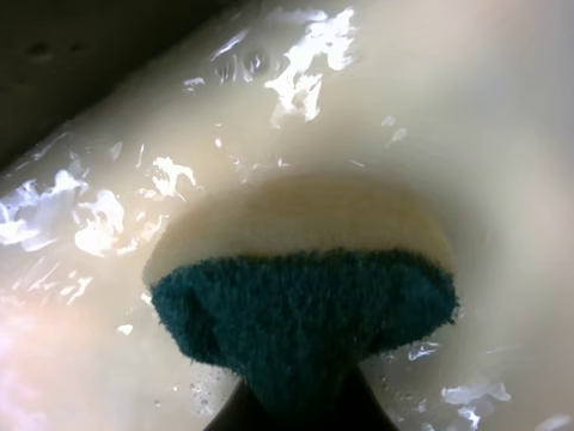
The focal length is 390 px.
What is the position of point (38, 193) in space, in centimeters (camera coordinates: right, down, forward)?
(-5.3, -0.5, 8.5)

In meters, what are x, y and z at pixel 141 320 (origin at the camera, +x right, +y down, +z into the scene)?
(-0.034, 0.025, 0.093)

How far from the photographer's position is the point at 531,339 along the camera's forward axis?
3.70 inches

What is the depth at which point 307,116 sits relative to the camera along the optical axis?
0.263ft

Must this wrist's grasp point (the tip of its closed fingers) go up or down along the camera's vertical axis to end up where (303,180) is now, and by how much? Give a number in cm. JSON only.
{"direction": "up", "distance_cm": 4.2}

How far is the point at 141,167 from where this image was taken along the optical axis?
0.273ft

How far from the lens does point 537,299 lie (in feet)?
0.30

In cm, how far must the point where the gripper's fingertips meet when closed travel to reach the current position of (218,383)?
2.3

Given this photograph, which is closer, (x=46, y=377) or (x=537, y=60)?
(x=537, y=60)

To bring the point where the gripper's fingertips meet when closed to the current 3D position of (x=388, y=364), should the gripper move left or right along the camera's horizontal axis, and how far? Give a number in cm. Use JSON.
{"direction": "right", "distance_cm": 2.2}

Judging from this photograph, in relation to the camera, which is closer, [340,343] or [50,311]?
[340,343]

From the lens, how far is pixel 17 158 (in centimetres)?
8.1

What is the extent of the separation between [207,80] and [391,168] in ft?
0.14

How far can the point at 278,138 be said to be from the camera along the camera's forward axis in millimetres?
82

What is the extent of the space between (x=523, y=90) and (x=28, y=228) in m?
0.11

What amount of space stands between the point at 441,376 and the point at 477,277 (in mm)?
28

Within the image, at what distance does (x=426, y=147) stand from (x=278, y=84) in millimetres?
34

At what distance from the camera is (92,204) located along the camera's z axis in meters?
0.09

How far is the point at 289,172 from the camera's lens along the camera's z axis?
8.3 centimetres

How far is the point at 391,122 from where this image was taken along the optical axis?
8.0 centimetres

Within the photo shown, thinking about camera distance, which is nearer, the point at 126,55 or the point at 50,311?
the point at 126,55

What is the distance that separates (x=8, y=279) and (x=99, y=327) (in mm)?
23

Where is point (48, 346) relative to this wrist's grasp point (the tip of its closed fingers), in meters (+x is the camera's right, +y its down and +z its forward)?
(-0.061, -0.003, 0.000)

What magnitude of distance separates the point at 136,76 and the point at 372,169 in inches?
1.99

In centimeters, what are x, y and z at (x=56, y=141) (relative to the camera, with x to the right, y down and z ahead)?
(-4.7, -1.5, 8.1)
